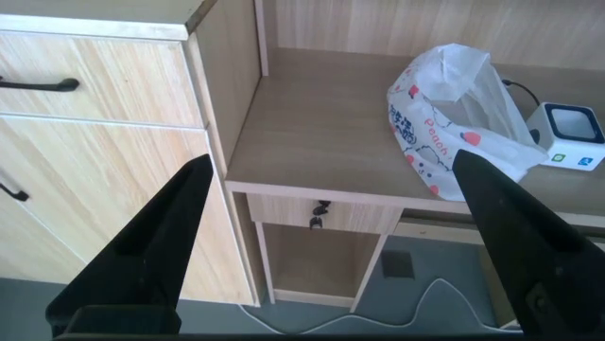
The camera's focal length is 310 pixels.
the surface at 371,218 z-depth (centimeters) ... 56.6
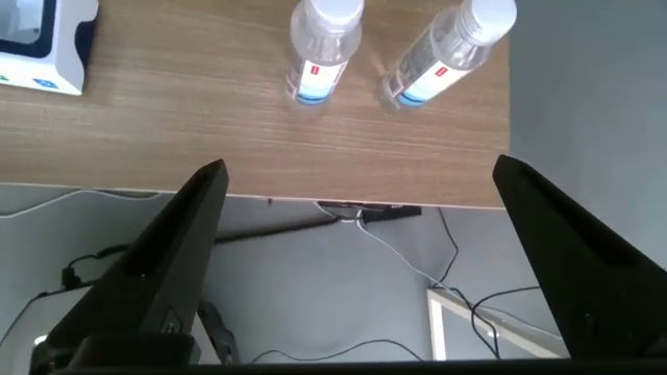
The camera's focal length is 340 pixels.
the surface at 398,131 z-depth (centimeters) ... 44.8
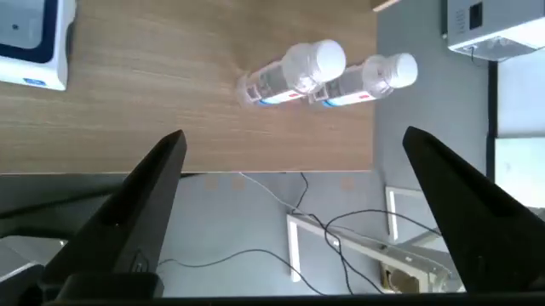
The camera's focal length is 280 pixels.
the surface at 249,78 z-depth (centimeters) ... 39.6
